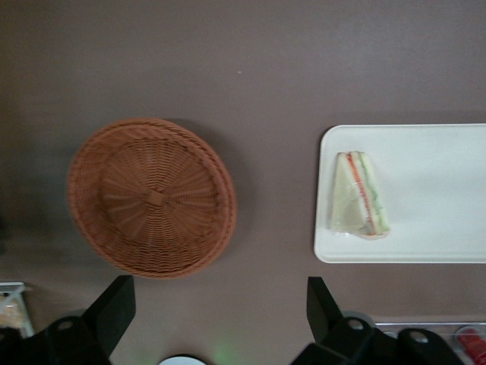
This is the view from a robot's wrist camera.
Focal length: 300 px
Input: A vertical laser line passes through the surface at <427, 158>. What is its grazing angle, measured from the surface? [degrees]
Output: Around 90°.
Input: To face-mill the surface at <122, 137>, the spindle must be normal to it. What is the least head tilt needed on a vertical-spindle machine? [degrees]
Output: Around 50°.
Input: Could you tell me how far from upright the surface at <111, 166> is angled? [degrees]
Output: Around 89°.
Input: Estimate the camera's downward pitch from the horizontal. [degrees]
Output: Around 72°.
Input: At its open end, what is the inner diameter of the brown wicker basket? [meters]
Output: Around 0.273 m.
